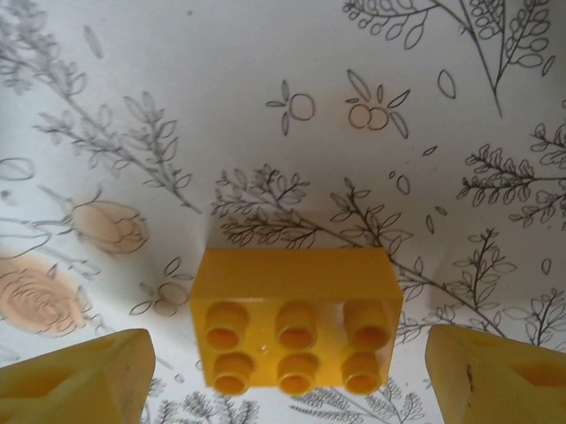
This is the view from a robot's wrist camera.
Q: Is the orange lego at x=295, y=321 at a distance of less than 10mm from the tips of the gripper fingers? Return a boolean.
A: False
